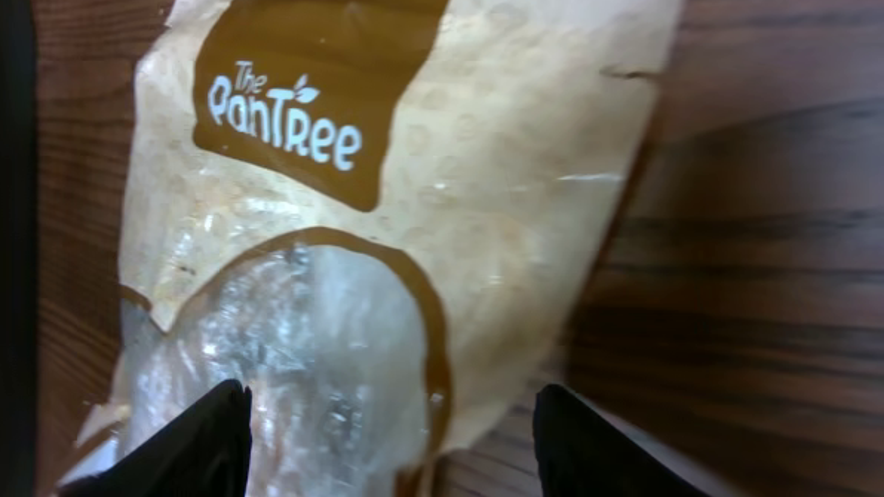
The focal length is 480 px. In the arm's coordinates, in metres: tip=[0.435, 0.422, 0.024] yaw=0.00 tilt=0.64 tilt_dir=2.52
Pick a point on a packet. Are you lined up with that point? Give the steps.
Packet: at (395, 109)
Going straight down, the gripper lands at: (419, 396)
Gap right in the image: about -0.006 m
Gap up in the image: about 0.059 m
Image right, in the arm's axes = (cos(yaw), sin(yaw)) = (cos(0.00), sin(0.00)) = (1.000, 0.000)
Image up, in the arm's axes = (-sin(yaw), cos(yaw)) = (0.000, 1.000)
Move = gap right * image right + gap up * image up = -0.006 * (1.000, 0.000) + 0.059 * (0.000, 1.000) = (-0.006, 0.059) m
Goal = tip + move = (0.435, 0.422) + (-0.006, 0.059) = (0.429, 0.481) m
Distance to move = sqrt((-0.006)^2 + 0.059^2) = 0.059 m
Lined up (within 0.02 m)? 0.059 >= 0.02, so no
